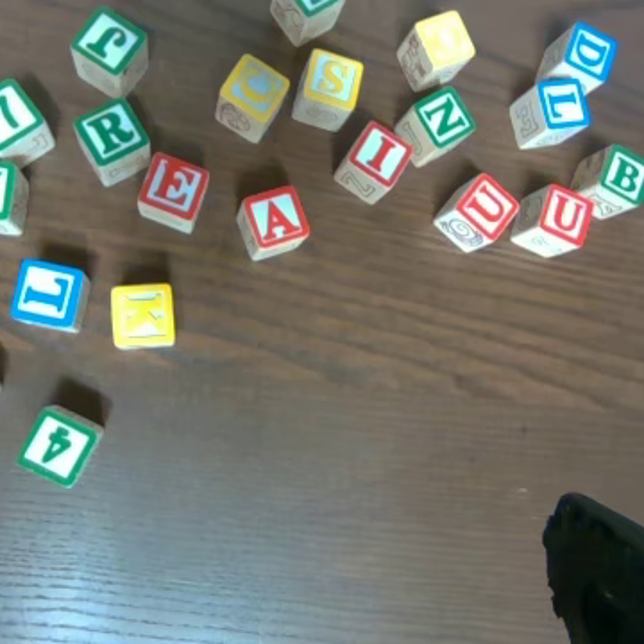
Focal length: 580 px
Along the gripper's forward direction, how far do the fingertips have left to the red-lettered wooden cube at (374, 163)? That'd be 26 cm.
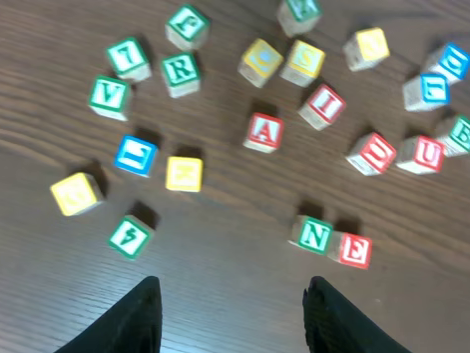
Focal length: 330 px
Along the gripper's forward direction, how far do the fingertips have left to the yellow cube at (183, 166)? That'd be 20 cm.
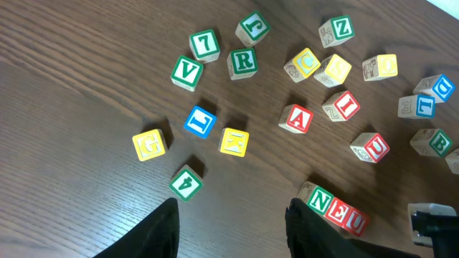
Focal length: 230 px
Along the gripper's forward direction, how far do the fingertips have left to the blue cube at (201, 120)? That'd be 18 cm.
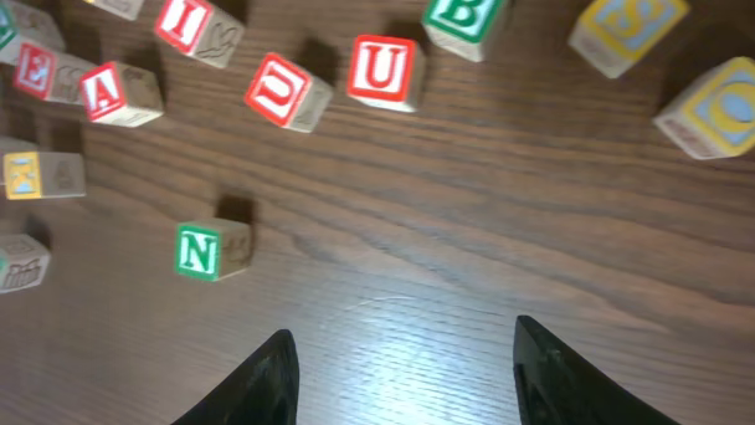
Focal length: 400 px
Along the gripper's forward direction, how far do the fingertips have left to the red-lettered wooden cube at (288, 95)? That'd be 14 cm.
